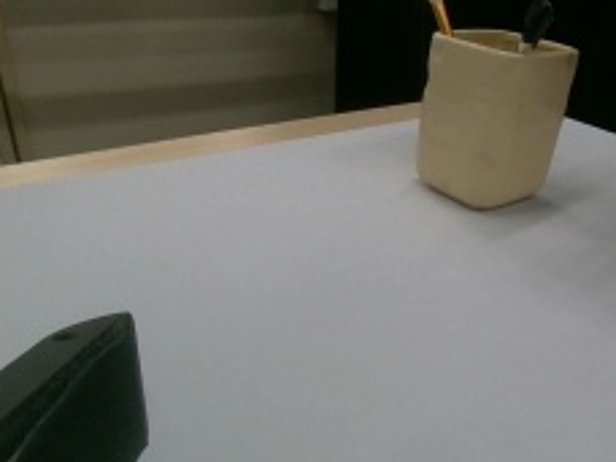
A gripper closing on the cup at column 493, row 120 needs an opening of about 4.0 in.
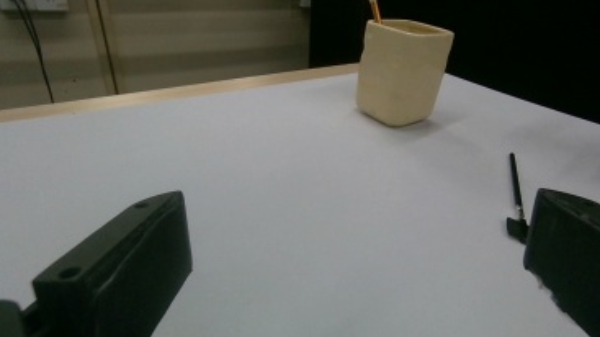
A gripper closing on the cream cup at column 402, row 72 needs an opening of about 3.9 in.
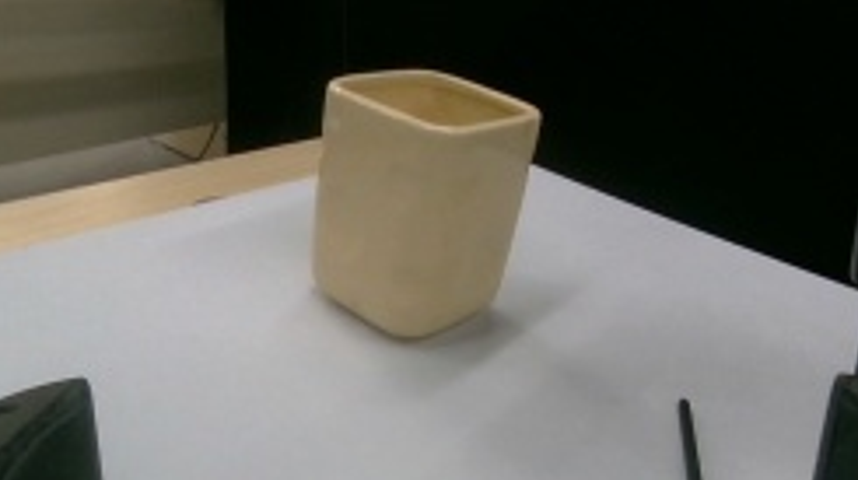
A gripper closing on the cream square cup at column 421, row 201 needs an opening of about 3.9 in.
